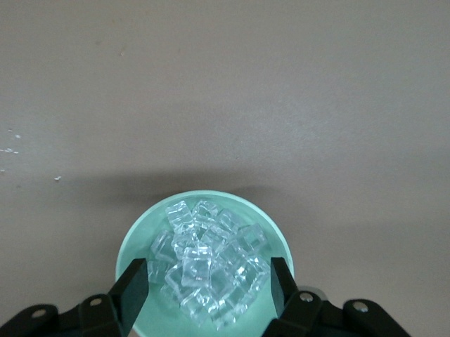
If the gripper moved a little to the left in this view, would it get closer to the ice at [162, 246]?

yes

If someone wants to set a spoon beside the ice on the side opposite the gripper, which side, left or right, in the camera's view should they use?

left

